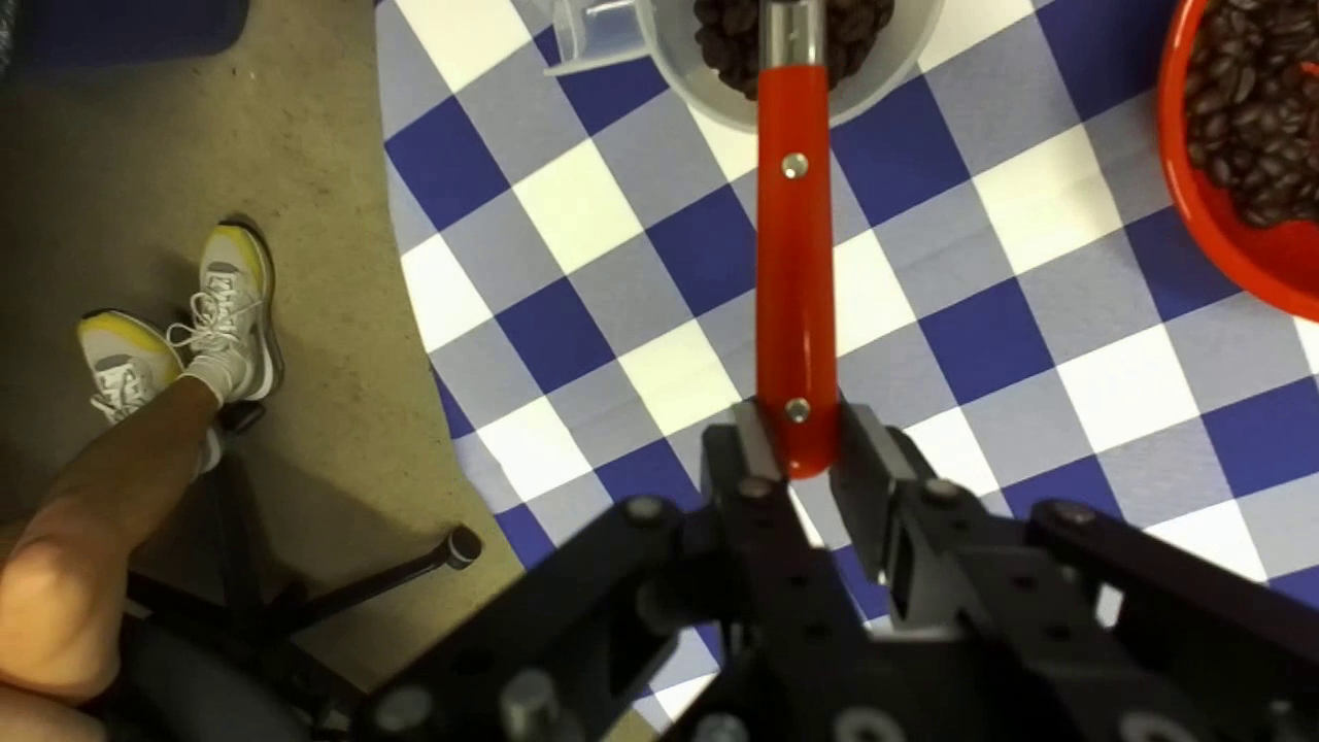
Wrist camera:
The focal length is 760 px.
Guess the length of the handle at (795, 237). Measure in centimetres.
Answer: 8.9 centimeters
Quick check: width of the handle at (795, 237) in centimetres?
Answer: 1.6 centimeters
